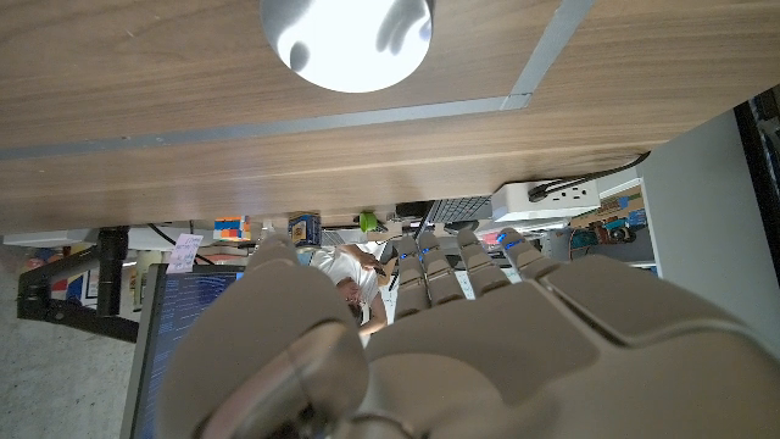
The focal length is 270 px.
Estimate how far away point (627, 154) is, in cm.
34.7
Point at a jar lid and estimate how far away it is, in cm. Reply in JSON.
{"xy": [345, 39], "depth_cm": 13.5}
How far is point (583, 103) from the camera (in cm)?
23.1
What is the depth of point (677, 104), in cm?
24.2
